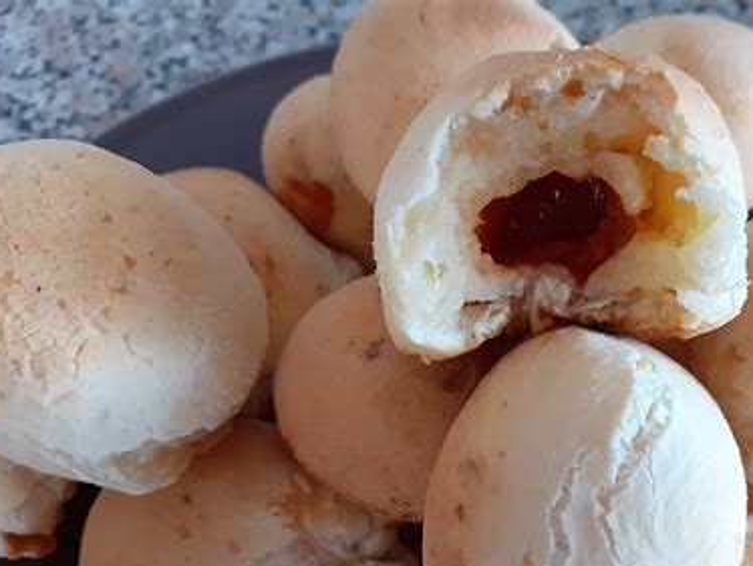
[request] The plate rim at (327, 57) and the pale baked roll at (560, 206): distance? Give it in mm.
[reply] 139
[request] Where along the depth axis is the plate rim, counting from the camera? Give it in mm.
[reply] 396
[request] depth from camera for the pale baked roll at (560, 206)
Give it in mm.
[reply] 272
[request] The red jam filling — depth? Give it in mm.
[reply] 273
[request] What is the longest measurement of the red jam filling? Give it in mm.
[reply] 24
[request] Does the pale baked roll at (560, 206) measure less than 100 mm from side to side? Reply YES or NO.
[reply] YES
